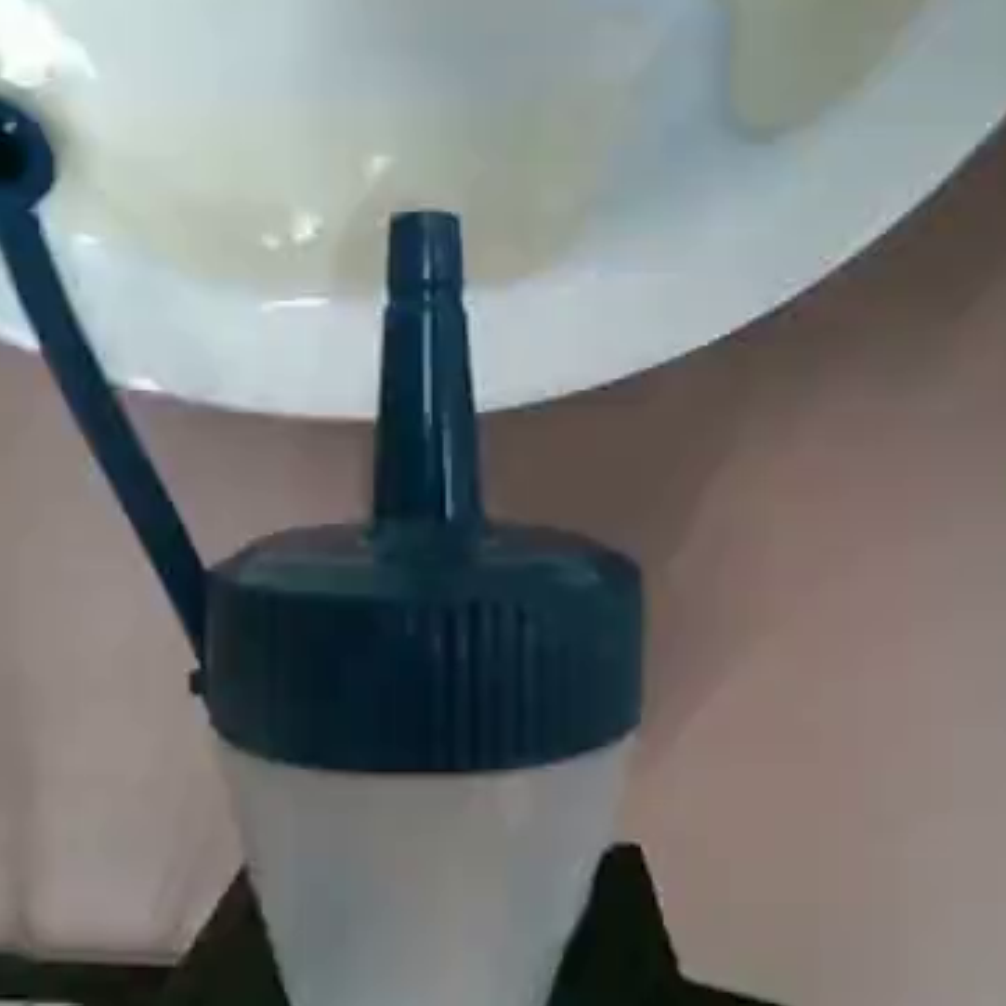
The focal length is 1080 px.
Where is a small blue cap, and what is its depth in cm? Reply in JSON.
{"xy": [430, 636], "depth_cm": 9.1}
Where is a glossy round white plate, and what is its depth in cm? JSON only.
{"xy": [664, 126], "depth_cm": 15.1}
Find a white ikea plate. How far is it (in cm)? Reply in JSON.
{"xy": [689, 246], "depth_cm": 15.6}
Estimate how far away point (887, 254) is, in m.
0.18
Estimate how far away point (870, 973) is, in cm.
42.0
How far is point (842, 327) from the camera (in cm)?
18.9
